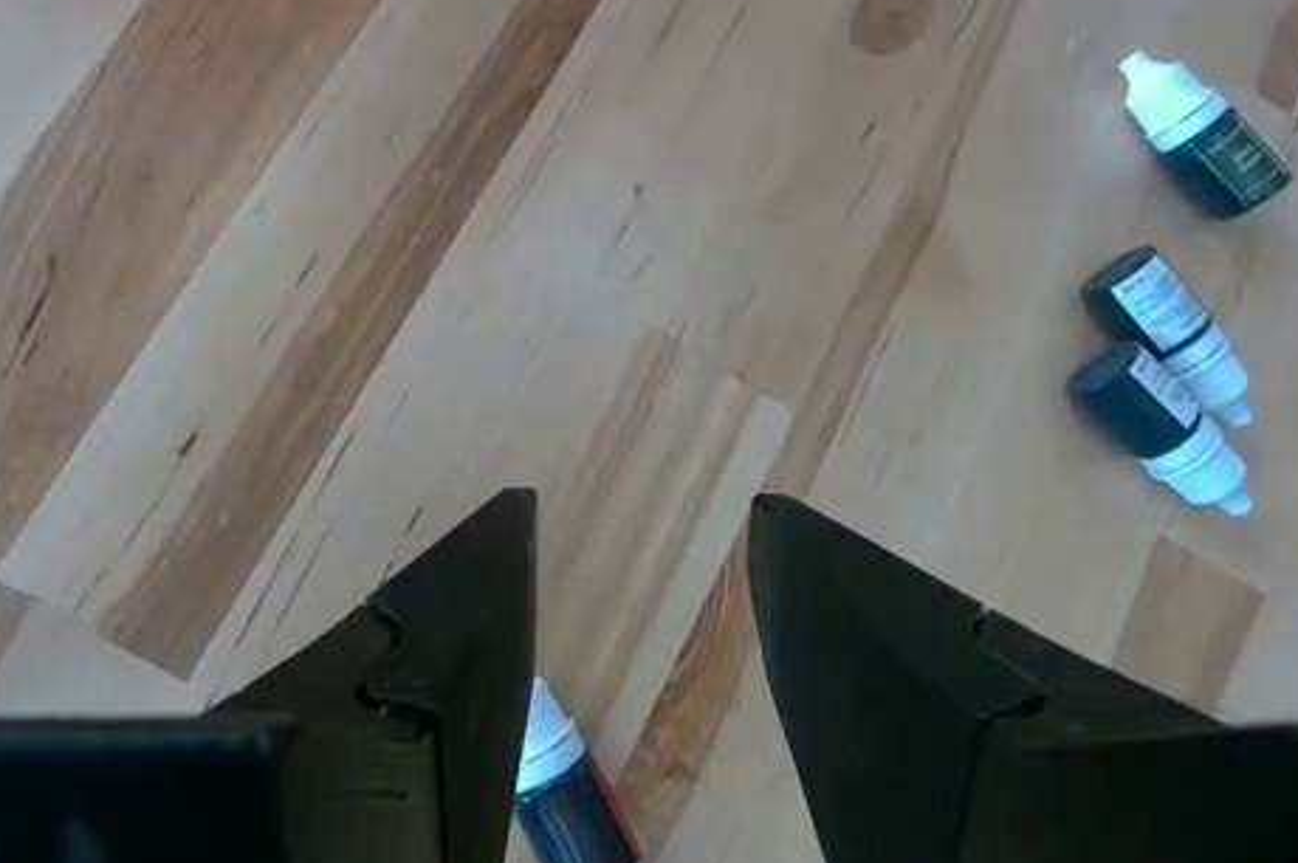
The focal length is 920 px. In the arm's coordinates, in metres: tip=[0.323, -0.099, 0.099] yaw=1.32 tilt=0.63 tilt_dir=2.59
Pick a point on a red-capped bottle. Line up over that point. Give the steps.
Red-capped bottle: pixel (554, 788)
Where the gripper would land: (534, 575)
Gap right in the picture: about 0.002 m
Gap up in the picture: about -0.041 m
Picture right, in the arm's axes = (cos(yaw), sin(yaw)) = (cos(1.32), sin(1.32)) = (0.248, 0.969)
Picture up, in the arm's axes = (-sin(yaw), cos(yaw)) = (-0.969, 0.248)
Move = gap right * picture right + gap up * picture up = 0.002 * (0.248, 0.969) + (-0.041) * (-0.969, 0.248) = (0.040, -0.008) m
Goal = tip + move = (0.323, -0.099) + (0.040, -0.008) = (0.363, -0.107) m
Distance to move = sqrt(0.040^2 + (-0.008)^2) = 0.041 m
Lined up already (within 0.02 m)? 0.041 >= 0.02, so no
